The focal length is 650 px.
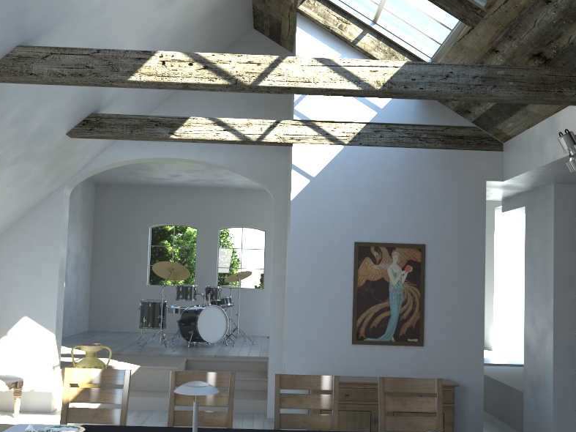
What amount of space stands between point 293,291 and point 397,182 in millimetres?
1571

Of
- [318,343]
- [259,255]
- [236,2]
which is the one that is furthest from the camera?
[259,255]

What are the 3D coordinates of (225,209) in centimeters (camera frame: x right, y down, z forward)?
(-127, -12, 1314)

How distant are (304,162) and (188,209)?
6735mm

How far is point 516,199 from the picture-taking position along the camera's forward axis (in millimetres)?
7847

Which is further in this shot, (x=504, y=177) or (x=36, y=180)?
(x=36, y=180)

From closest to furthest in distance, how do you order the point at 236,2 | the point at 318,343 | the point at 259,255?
the point at 318,343 → the point at 236,2 → the point at 259,255

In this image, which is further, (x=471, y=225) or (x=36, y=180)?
(x=36, y=180)

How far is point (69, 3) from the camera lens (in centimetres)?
483

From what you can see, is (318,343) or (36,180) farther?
(36,180)

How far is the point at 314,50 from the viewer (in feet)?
22.6

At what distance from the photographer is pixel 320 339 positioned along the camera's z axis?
6595 mm

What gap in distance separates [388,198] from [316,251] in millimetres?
927

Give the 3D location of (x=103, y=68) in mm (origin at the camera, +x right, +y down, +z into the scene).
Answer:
(-1352, -1080, 4791)

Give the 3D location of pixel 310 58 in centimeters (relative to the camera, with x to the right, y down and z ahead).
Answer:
(17, -117, 484)

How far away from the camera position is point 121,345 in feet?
34.4

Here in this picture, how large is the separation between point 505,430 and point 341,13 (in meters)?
5.06

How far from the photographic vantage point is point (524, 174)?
20.8ft

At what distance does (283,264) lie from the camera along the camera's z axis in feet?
26.0

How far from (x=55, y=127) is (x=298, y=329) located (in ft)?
10.3

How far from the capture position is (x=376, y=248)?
6.70 m

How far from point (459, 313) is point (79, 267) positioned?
7899 mm

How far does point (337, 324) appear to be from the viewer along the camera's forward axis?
662 cm
